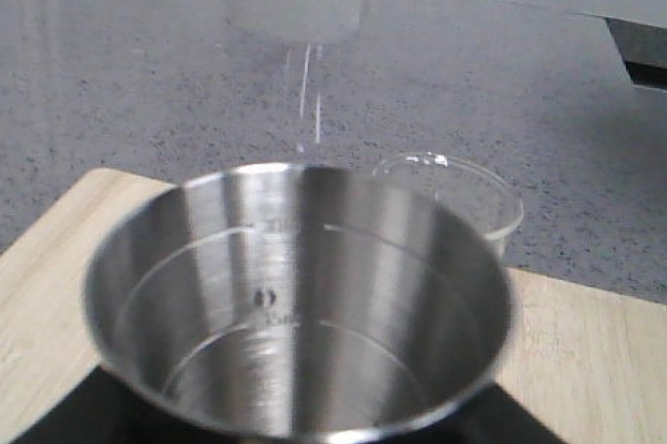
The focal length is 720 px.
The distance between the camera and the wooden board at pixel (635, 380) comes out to 260 mm.
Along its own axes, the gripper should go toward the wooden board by 125 mm right and 98 mm down.
